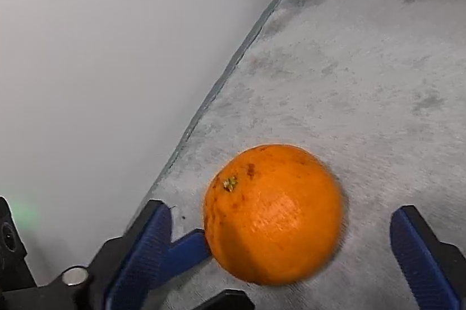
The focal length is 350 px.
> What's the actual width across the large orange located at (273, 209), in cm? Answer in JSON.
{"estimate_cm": 6.5}
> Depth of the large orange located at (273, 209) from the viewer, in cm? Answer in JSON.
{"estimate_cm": 14.2}
